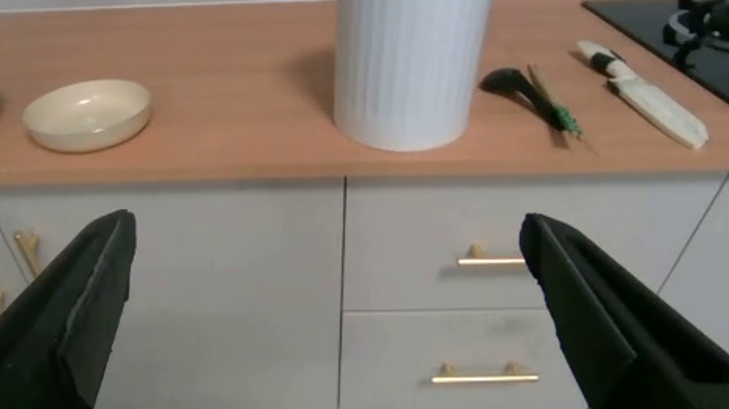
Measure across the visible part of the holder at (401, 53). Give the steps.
Actual size ≈ 12.6 cm
Edge pixels: (335, 51), (478, 56)
Size in pixels = √((478 - 335)² + (56 - 51)²) = 143 px
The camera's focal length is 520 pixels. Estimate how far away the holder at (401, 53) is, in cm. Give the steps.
Distance from the camera = focal length × actual size / size in pixels = 520 × 12.6 / 143 = 45.8 cm
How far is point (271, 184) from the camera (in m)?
0.504
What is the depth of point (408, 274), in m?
0.587
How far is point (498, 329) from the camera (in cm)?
65.2
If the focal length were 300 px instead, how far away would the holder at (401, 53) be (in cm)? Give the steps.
Distance from the camera = focal length × actual size / size in pixels = 300 × 12.6 / 143 = 26.4 cm
